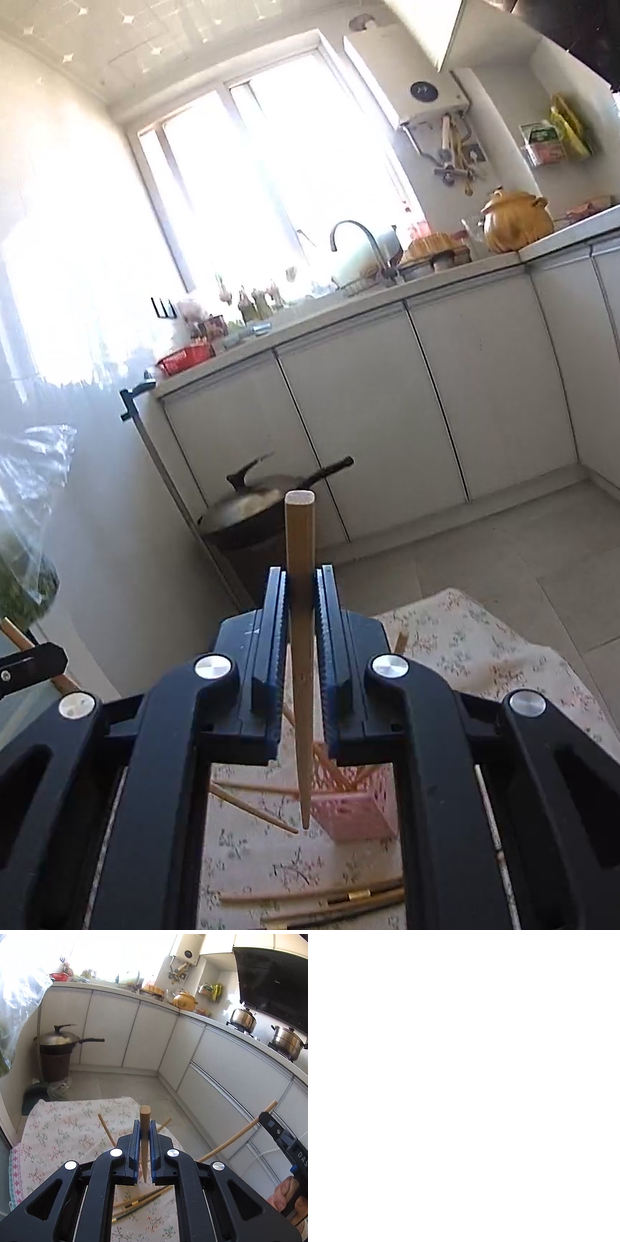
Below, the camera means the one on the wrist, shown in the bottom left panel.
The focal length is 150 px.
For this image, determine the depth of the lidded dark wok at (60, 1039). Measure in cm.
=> Estimated at 74.5 centimeters.
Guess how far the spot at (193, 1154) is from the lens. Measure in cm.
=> Close to 86.1 centimeters.
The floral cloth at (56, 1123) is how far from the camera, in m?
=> Around 0.427 meters.
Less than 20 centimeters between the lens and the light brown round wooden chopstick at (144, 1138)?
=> yes
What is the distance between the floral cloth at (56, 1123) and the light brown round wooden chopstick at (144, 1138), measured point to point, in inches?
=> That's roughly 18.5 inches.
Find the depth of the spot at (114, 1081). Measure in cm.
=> 128.6 centimeters or so.
